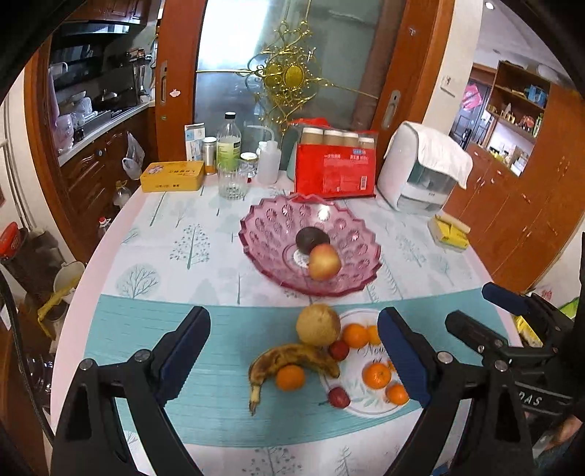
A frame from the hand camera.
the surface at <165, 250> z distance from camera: 41 cm
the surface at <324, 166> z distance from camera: 57 cm
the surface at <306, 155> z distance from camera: 54 cm
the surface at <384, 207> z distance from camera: 70 cm
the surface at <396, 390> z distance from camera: 27 cm
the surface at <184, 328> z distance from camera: 9 cm
